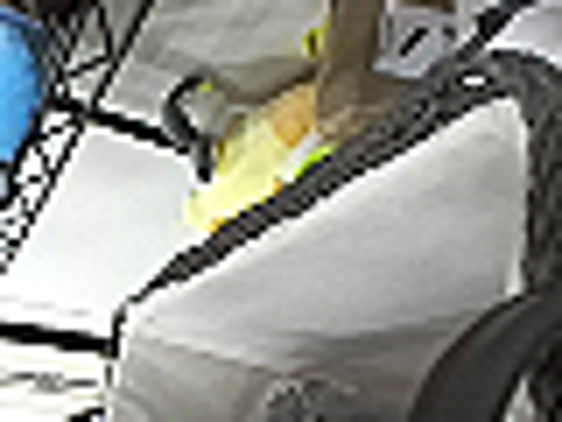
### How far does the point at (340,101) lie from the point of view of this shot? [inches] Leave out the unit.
25.5

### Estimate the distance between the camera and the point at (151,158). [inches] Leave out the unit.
41.2

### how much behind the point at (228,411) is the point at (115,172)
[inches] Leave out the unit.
26.0

